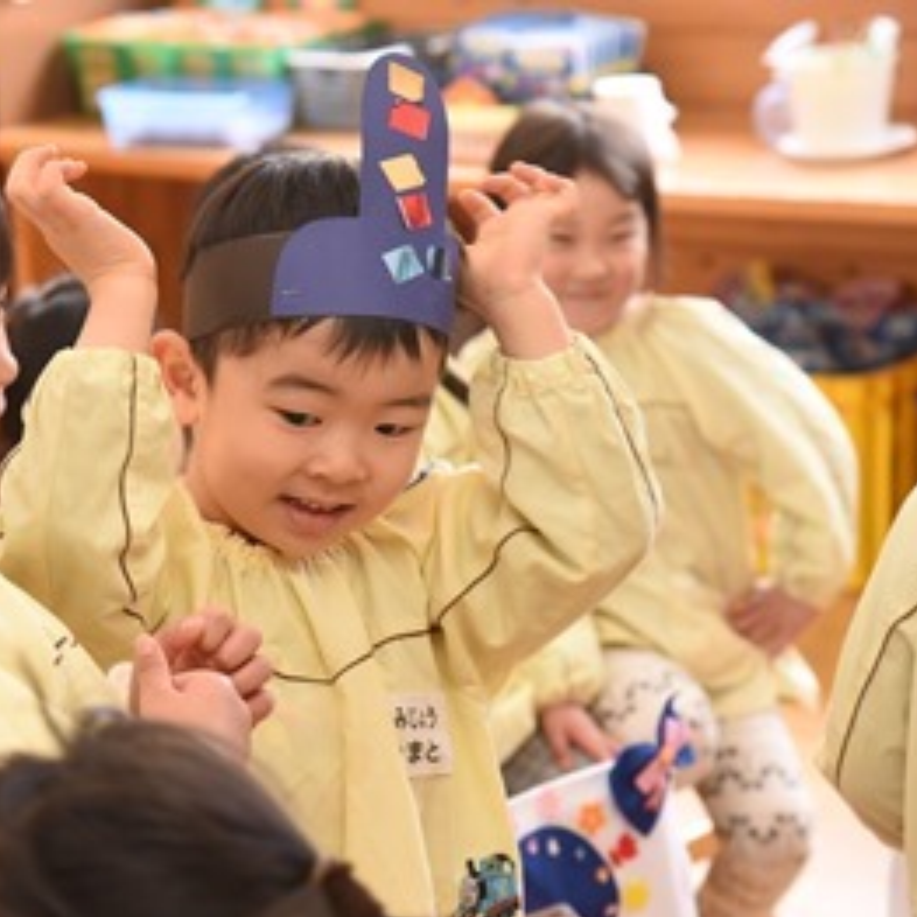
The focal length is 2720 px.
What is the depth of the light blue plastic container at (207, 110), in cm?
535.7
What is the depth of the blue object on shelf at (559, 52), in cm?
514.1
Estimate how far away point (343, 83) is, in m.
5.37
